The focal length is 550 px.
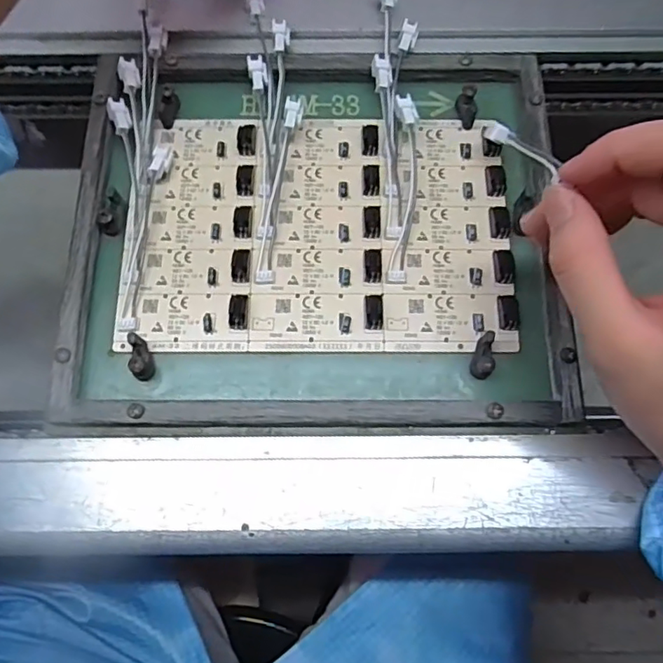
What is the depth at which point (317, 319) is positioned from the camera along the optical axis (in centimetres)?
27.1

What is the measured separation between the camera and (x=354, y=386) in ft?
0.86

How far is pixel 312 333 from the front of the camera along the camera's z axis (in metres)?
0.27

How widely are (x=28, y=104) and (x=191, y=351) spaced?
206 mm

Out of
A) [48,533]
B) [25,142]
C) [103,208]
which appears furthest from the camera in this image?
[25,142]

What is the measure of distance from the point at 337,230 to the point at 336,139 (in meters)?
0.05

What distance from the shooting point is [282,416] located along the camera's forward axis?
24.9 cm

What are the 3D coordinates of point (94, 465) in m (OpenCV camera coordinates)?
(-0.103, 0.058, 0.241)

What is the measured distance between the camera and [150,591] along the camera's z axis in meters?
0.42

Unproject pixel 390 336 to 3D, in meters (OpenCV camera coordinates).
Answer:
(0.029, 0.003, 0.268)

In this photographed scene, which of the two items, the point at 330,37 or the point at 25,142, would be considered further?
the point at 25,142

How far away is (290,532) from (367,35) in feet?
0.86

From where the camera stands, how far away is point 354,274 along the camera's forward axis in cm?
27.6

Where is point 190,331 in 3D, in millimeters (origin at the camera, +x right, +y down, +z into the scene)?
(-68, 0, 269)

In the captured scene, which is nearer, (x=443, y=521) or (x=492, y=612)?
(x=443, y=521)

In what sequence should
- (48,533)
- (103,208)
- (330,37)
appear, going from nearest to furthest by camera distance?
1. (48,533)
2. (103,208)
3. (330,37)

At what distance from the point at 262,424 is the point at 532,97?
0.22m

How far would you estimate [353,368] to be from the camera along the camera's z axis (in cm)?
26.3

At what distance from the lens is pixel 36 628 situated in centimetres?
39.5

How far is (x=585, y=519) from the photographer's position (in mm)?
235

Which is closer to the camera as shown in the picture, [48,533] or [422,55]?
[48,533]

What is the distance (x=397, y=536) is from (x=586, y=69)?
0.28m

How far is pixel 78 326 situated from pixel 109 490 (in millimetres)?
79
